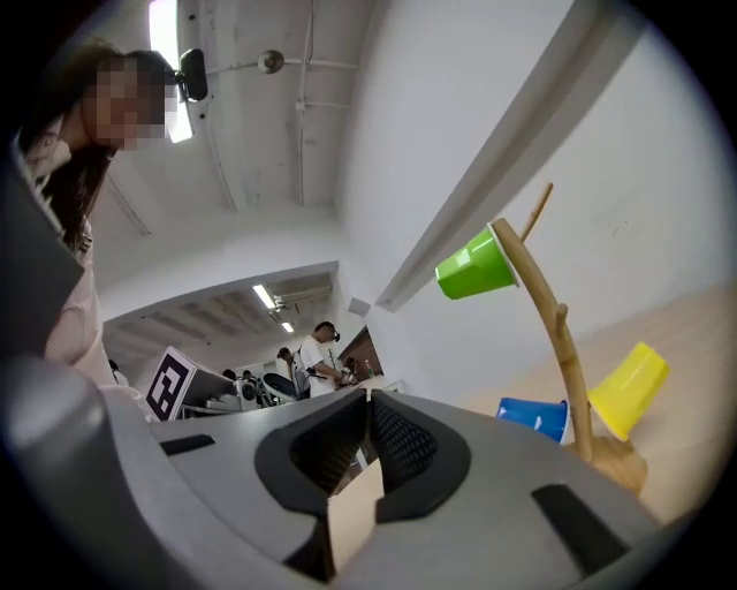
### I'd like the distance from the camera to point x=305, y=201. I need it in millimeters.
2145 millimeters

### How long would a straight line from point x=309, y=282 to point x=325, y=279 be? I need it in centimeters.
37.6 centimeters

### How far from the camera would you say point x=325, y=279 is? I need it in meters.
3.916 meters

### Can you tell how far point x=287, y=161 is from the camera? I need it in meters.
1.692 meters

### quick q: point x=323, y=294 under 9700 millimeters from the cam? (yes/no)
yes

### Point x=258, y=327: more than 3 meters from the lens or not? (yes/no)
yes

